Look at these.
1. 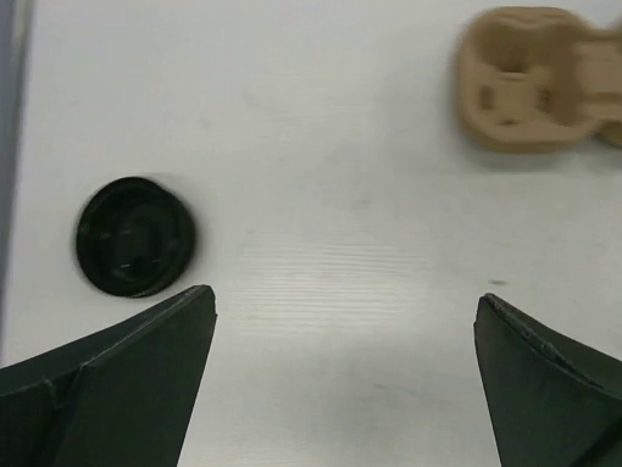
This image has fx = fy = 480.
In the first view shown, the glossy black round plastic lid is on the left.
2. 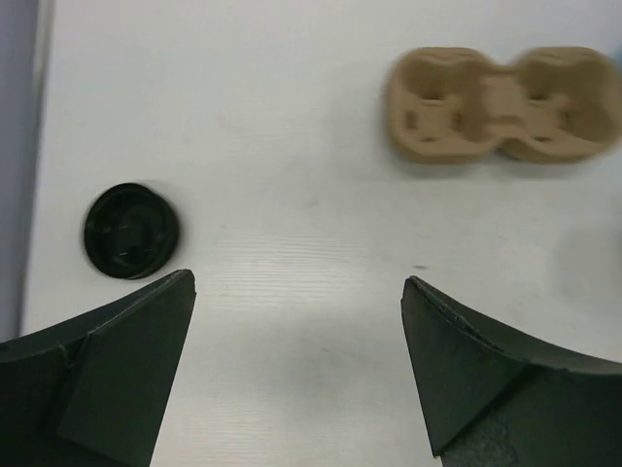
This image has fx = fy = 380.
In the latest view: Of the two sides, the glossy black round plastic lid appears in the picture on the left.
